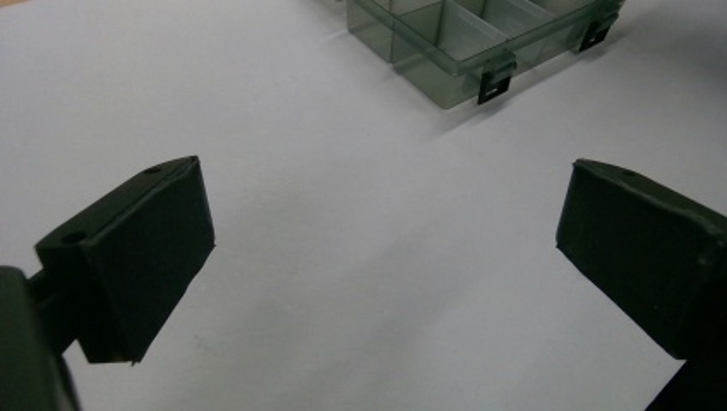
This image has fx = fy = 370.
With the spot at <110, 341> set to zero depth, the spot at <95, 166> sits at 164 mm.
The estimated depth of the spot at <474, 321> from the camera is 182 mm.
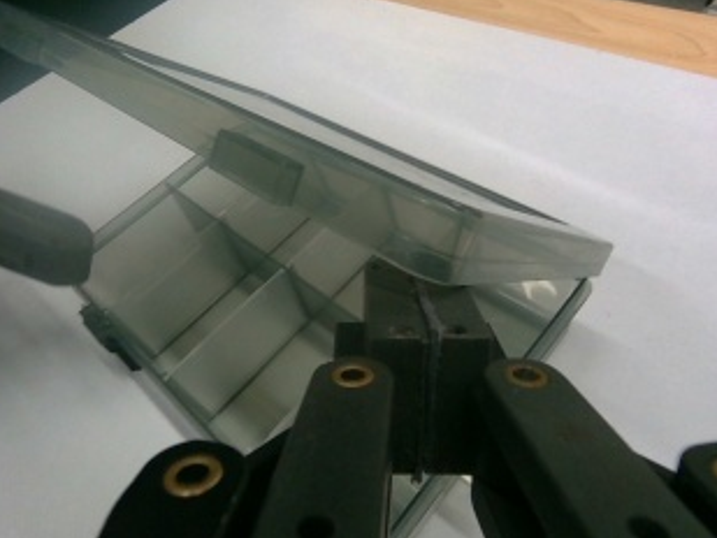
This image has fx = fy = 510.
With the spot at <91, 344> set to zero depth, the spot at <518, 24> sits at 135 mm.
The estimated depth of the spot at <629, 126> from the camera is 275 mm.
